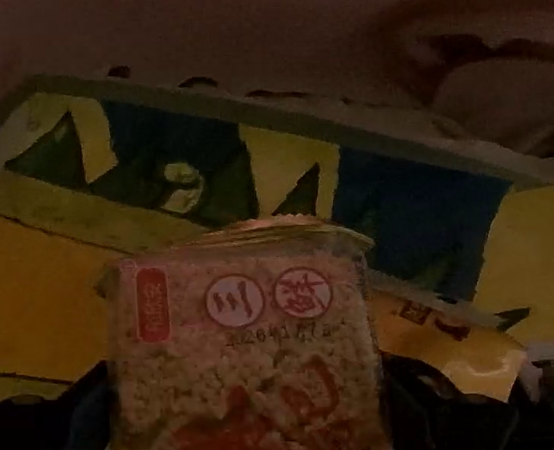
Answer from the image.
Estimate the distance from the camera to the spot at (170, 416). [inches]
4.8 inches
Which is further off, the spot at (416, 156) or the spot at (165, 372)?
The spot at (416, 156)
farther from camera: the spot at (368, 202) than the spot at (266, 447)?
Yes
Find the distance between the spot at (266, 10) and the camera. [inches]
15.6 inches
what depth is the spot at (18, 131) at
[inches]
10.9 inches
